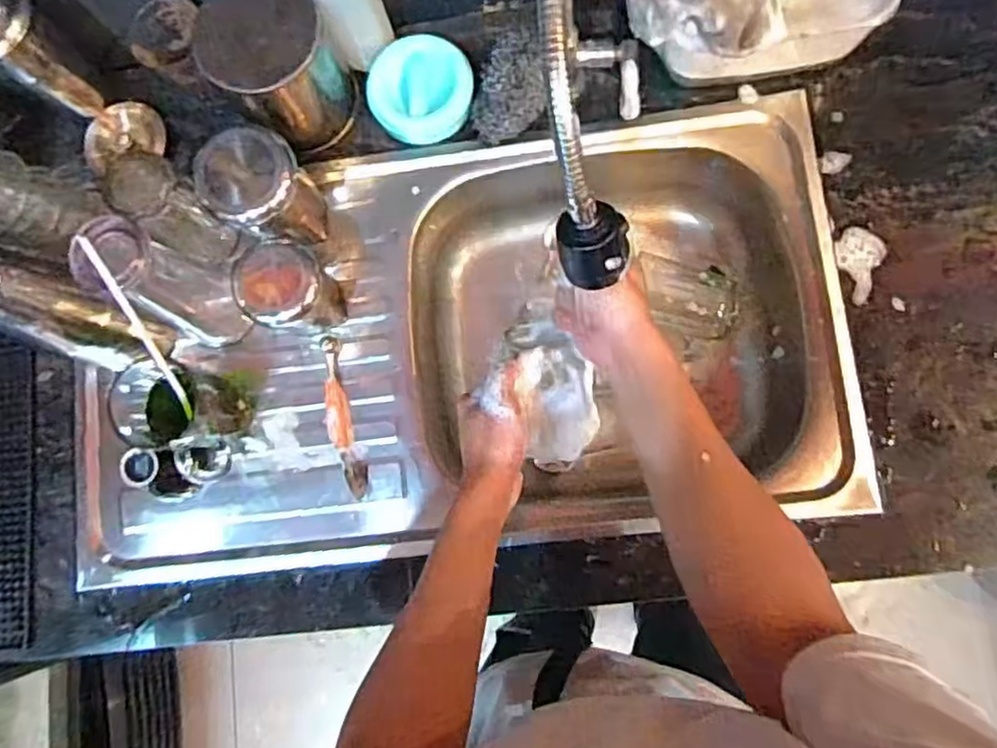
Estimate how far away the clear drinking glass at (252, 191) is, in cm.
63.0
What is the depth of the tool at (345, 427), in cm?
64.9
